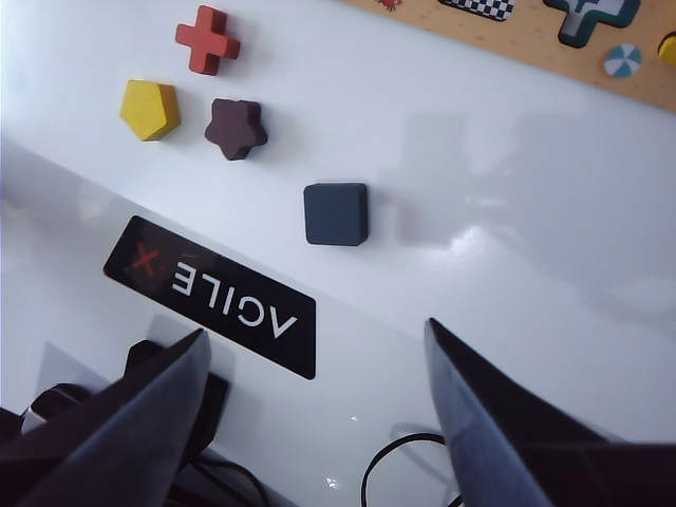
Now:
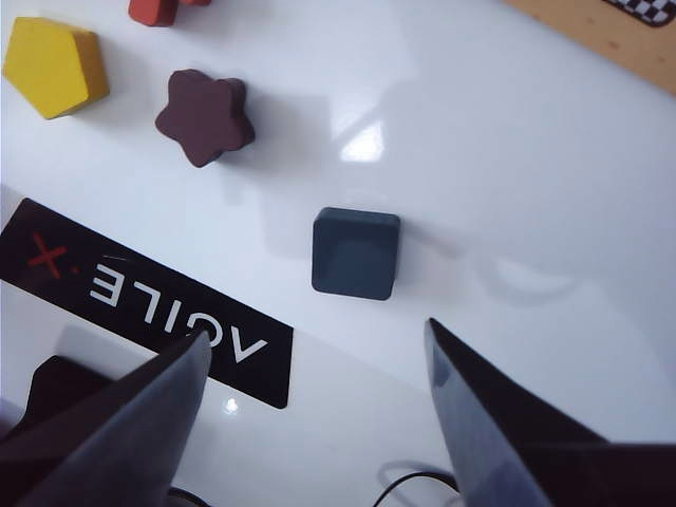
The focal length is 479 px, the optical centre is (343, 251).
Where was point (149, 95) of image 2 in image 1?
[203, 120]
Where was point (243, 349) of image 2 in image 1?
[279, 325]
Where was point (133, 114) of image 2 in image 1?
[195, 135]
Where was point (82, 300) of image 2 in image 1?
[167, 292]
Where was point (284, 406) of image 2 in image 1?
[313, 376]
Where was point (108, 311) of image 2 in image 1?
[184, 299]
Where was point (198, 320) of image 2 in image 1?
[246, 302]
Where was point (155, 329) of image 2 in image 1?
[216, 312]
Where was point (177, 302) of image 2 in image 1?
[232, 288]
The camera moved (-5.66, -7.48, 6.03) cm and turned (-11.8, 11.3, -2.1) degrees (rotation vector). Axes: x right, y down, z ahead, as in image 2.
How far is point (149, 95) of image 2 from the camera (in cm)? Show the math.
In image 1: (203, 120)
Lens distortion: small
With the camera's turn undone = (203, 120) rotated by (11.8, -11.3, 2.1) degrees = (82, -20)
Parallax in y = -20 - 95 = -115 px
Pixels from centre = -20 - 251 = -271 px
Depth = (focal length · move down - pixels from centre · move ahead) / parallax = (479 · (-7.48) - (-271) · 6.03) / (-115) = (-3582.92 - (-1634.13)) / (-115) = -1948.79 / (-115) = 16.9 cm
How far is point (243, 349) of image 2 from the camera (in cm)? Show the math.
In image 1: (279, 325)
Lens distortion: small
With the camera's turn undone = (279, 325) rotated by (11.8, -11.3, 2.1) degrees = (179, 222)
Parallax in y = 222 - 349 = -127 px
Pixels from centre = 222 - 251 = -29 px
Depth = (focal length · move down - pixels from centre · move ahead) / parallax = (479 · (-7.48) - (-29) · 6.03) / (-127) = (-3582.92 - (-174.87)) / (-127) = -3408.05 / (-127) = 26.8 cm
